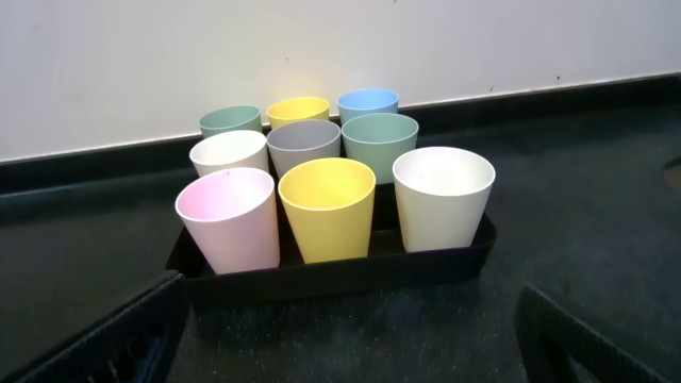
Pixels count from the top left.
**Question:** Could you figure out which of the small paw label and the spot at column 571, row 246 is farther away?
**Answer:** There isn't a small paw label in this view.

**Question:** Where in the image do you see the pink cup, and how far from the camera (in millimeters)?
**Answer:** column 230, row 219, 236mm

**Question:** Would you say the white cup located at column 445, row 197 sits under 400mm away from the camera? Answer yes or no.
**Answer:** Yes.

